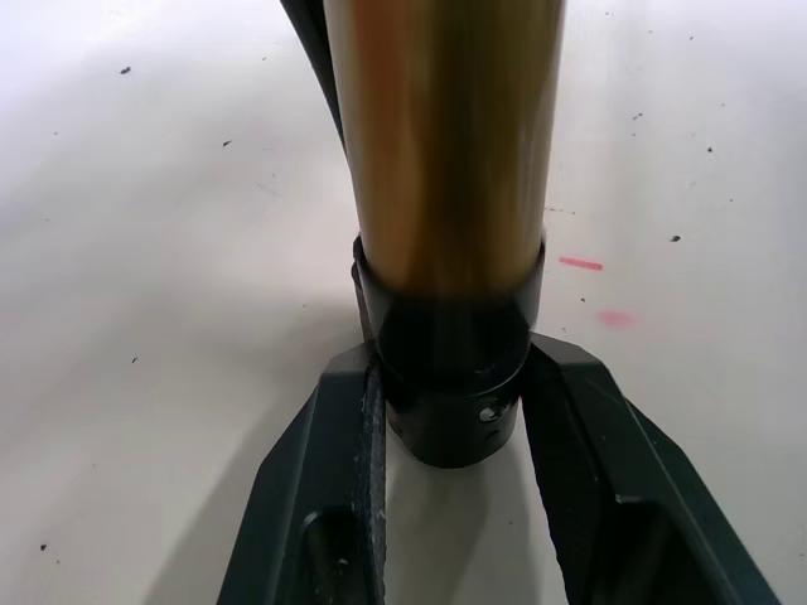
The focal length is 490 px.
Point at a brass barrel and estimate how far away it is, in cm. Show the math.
Pixel: (458, 232)
Endpoints: (347, 149), (549, 149)
Size in pixels = 549 - 347 = 202 px
Real size: about 2.4 cm
Depth = focal length * real size / size in pixels = 490 * 2.4 / 202 = 5.8 cm
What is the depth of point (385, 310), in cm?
7.2
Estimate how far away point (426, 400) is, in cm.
8.0
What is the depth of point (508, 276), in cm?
6.7
